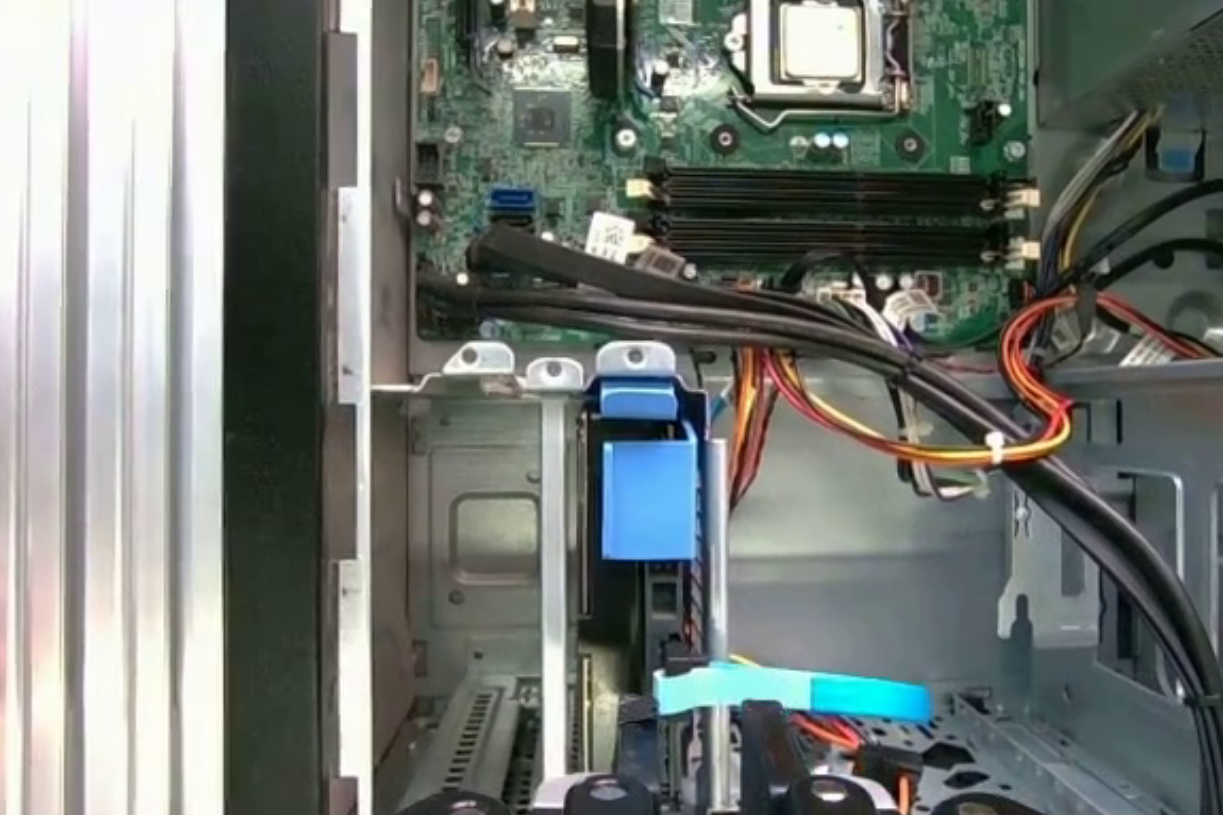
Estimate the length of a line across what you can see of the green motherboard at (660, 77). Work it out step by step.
Real span ≈ 24.5 cm
Edge pixels: (415, 77), (1028, 77)
Span in pixels = 1028 - 415 = 613 px
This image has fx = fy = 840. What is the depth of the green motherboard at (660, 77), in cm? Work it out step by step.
Depth = focal length × real span / span in pixels = 840 × 24.5 / 613 = 33.6 cm
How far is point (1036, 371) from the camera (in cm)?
31.9
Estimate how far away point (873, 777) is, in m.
0.199
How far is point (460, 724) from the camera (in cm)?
28.4
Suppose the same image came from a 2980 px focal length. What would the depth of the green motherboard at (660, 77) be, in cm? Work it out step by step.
Depth = focal length × real span / span in pixels = 2980 × 24.5 / 613 = 119.1 cm
